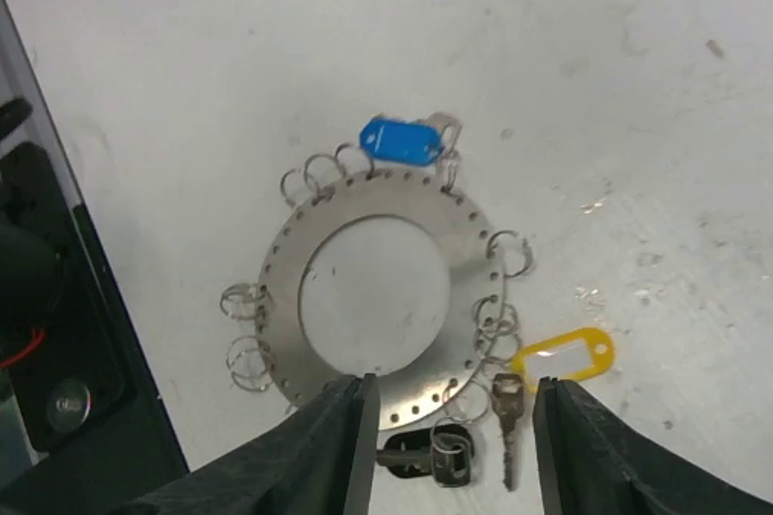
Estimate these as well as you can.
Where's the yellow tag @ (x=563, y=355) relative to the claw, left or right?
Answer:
Right
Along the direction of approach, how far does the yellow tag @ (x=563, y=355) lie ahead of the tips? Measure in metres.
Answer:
0.099 m
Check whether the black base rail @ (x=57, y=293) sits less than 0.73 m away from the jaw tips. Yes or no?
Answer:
Yes
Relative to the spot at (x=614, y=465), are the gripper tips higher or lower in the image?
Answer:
Higher
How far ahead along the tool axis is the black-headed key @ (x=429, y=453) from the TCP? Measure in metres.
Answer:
0.066 m
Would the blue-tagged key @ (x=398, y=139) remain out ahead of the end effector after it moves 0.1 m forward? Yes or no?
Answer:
Yes
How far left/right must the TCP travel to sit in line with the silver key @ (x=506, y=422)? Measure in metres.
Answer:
Right 0.021 m
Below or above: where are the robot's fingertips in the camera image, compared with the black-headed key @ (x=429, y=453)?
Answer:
Above
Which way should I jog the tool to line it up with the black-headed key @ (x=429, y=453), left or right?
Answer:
Left
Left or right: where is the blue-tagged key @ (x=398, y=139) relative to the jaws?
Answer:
Left
